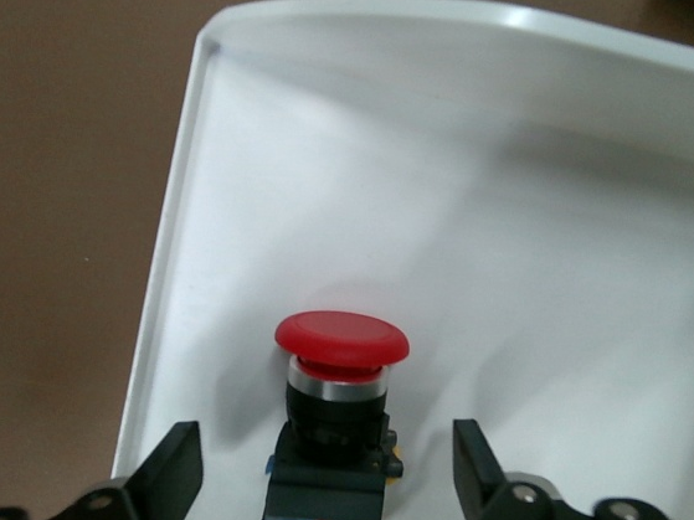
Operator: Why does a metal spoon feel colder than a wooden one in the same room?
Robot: Metal conducts heat away from your hand faster than wood does, so it feels colder.
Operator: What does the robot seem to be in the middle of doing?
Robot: It seems to be lining up its open gripper with a push button, perhaps to pick it up.
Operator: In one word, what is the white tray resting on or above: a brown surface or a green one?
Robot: Brown
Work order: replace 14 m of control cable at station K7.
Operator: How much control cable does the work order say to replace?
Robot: The work order says to replace 14 m of control cable.
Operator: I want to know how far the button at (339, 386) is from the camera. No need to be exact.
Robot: 13 cm
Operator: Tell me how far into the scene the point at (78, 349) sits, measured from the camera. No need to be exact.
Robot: 31 cm
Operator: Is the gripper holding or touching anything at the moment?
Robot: It doesn't appear to be holding anything, as its two dark fingers are apart with a gap on either side of the object between them.
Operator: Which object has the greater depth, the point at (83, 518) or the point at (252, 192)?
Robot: the point at (252, 192)
